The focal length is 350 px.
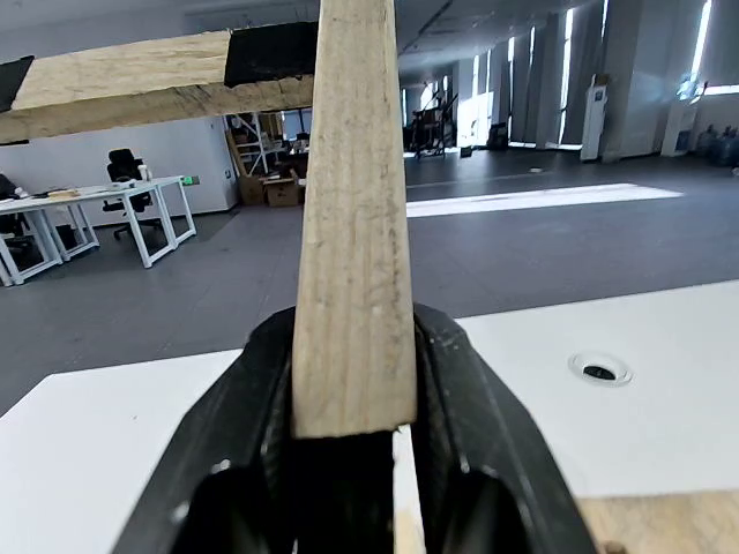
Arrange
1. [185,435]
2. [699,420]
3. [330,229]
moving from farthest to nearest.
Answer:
[699,420], [330,229], [185,435]

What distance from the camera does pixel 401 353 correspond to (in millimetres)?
65

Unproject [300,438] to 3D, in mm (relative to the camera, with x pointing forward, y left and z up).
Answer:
(61, 12, -25)

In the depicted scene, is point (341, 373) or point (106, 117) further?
point (106, 117)

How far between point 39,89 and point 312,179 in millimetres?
122

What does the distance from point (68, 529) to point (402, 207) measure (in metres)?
0.38

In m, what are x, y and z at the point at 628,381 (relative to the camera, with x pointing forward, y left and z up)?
(0.362, -0.269, -0.089)

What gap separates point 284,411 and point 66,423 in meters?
0.48

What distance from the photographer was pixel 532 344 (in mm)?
433

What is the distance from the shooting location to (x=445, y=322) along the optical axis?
7.2 centimetres

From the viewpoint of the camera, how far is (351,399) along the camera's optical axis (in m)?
0.06

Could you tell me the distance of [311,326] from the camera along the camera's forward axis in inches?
2.65

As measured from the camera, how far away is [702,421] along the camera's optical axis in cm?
30.8

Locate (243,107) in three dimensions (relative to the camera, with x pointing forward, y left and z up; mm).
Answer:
(122, 44, 65)

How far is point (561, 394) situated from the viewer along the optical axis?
0.36 metres

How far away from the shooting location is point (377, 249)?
7.4 cm

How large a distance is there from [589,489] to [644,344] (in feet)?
0.77

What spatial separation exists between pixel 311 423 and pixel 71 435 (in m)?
0.45

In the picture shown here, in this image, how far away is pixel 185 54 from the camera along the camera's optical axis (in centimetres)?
12.4

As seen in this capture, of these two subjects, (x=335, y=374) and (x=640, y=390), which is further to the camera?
(x=640, y=390)

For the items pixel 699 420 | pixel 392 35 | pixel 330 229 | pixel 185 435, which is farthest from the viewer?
pixel 699 420
